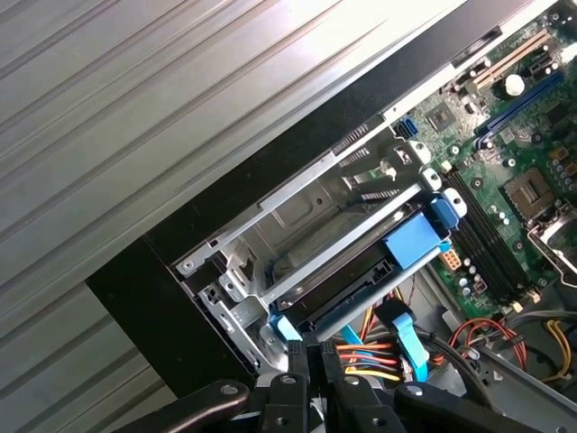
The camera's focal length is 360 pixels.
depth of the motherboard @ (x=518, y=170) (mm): 350
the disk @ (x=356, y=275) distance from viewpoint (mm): 198
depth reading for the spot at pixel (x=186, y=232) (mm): 169
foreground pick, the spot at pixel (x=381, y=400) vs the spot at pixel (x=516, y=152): spot at pixel (x=381, y=400)
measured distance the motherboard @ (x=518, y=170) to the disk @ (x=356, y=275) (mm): 256
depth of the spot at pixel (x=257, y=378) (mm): 177
